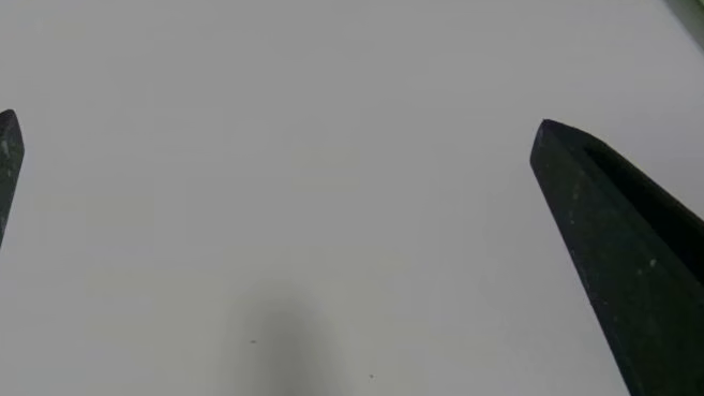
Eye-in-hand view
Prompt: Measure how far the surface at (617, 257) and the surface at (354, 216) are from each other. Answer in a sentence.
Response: The distance separating the surface at (617, 257) and the surface at (354, 216) is roughly 5.1 in.

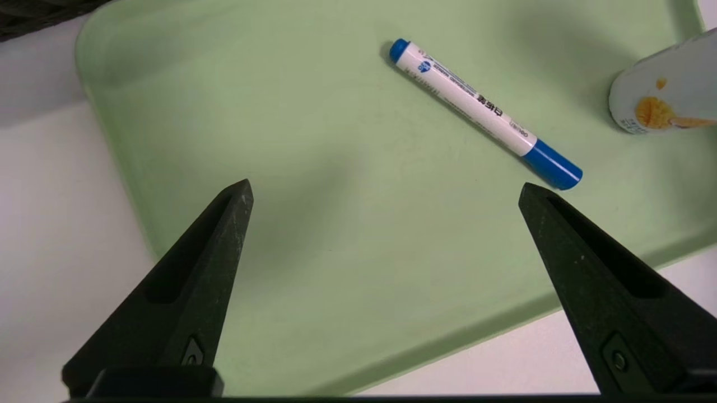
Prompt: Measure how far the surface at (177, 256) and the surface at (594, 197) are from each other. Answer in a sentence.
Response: The distance separating the surface at (177, 256) and the surface at (594, 197) is roughly 10.3 in.

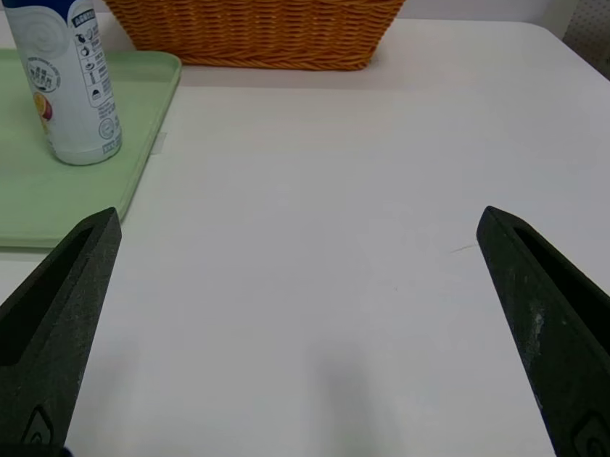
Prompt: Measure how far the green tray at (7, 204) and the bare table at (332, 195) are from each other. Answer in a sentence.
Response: The distance separating the green tray at (7, 204) and the bare table at (332, 195) is roughly 8.0 in.

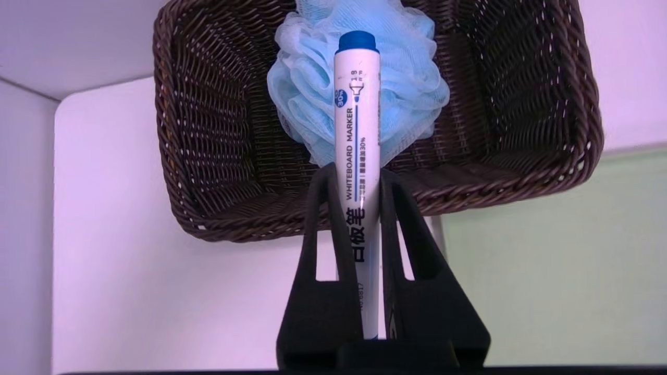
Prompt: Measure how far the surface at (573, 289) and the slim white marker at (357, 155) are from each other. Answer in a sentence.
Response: The distance separating the surface at (573, 289) and the slim white marker at (357, 155) is roughly 10.6 in.

